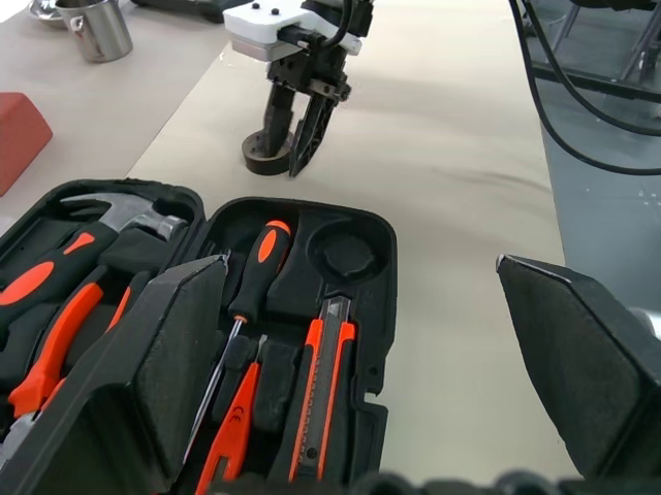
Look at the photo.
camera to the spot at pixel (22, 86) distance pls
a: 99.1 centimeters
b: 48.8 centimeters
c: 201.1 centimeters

b

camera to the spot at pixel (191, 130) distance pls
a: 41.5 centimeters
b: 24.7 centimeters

a

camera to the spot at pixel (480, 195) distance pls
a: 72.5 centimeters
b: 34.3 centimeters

b

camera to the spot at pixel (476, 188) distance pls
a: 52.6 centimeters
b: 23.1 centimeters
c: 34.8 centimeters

c

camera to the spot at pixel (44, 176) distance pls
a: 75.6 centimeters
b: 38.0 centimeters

b

